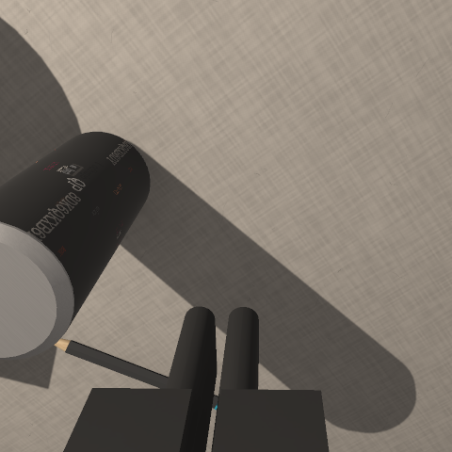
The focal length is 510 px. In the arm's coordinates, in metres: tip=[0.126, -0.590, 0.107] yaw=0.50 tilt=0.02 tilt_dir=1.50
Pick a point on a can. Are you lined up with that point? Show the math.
Can: pixel (30, 249)
Going straight down, the gripper lands at: (246, 148)
Offset right in the picture: about -0.064 m
Offset up in the picture: about 0.001 m
Picture right, in the arm's axes = (cos(yaw), sin(yaw)) = (cos(0.50), sin(0.50)) = (0.878, 0.479)
Picture up, in the arm's axes = (-sin(yaw), cos(yaw)) = (-0.479, 0.878)
Move = offset right * picture right + offset up * picture up = -0.064 * (0.878, 0.479) + 0.001 * (-0.479, 0.878) = (-0.057, -0.030) m
Target = tip + move = (0.126, -0.590) + (-0.057, -0.030) = (0.069, -0.620) m
Length of the move = sqrt((-0.057)^2 + (-0.030)^2) = 0.064 m
Lined up (within 0.02 m)? 0.064 >= 0.02, so no
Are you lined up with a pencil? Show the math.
Pencil: pixel (117, 364)
Going straight down, the gripper lands at: (246, 148)
Offset right in the picture: about -0.084 m
Offset up in the picture: about -0.142 m
Picture right, in the arm's axes = (cos(yaw), sin(yaw)) = (cos(0.50), sin(0.50)) = (0.878, 0.479)
Picture up, in the arm's axes = (-sin(yaw), cos(yaw)) = (-0.479, 0.878)
Move = offset right * picture right + offset up * picture up = -0.084 * (0.878, 0.479) + (-0.142) * (-0.479, 0.878) = (-0.006, -0.165) m
Target = tip + move = (0.126, -0.590) + (-0.006, -0.165) = (0.120, -0.755) m
Length of the move = sqrt((-0.006)^2 + (-0.165)^2) = 0.165 m
Lined up (within 0.02 m)? 0.165 >= 0.02, so no
